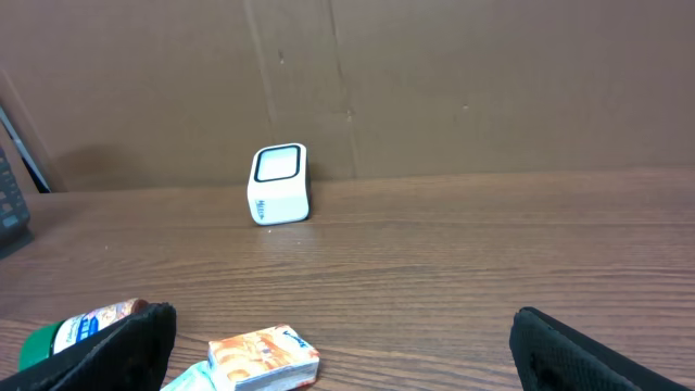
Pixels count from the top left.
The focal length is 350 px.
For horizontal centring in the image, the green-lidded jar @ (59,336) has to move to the right.
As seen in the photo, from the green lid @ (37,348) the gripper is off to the right.
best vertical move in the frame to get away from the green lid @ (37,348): up
